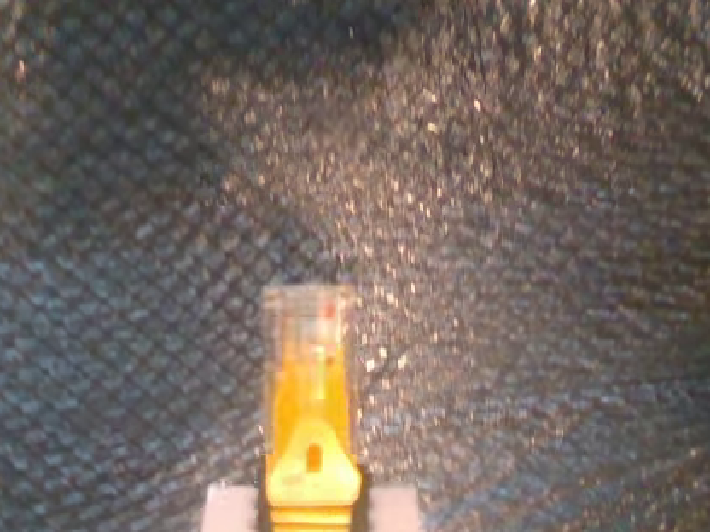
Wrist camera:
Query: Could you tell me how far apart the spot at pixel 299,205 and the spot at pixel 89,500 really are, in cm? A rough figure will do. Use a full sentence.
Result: Measured point to point, the spot at pixel 299,205 and the spot at pixel 89,500 are 14 cm apart.
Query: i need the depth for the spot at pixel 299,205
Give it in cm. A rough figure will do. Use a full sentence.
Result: The spot at pixel 299,205 has a depth from the camera of 41 cm.
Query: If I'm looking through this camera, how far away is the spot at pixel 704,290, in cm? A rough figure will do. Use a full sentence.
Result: Measured from the camera, the spot at pixel 704,290 is 43 cm away.
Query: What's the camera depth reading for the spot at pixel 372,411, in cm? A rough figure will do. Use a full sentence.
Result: The camera is separated from the spot at pixel 372,411 by 41 cm.
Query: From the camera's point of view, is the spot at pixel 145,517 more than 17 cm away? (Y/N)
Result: Y
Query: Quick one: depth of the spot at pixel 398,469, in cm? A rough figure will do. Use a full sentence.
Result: In this image, the depth of the spot at pixel 398,469 is roughly 41 cm.
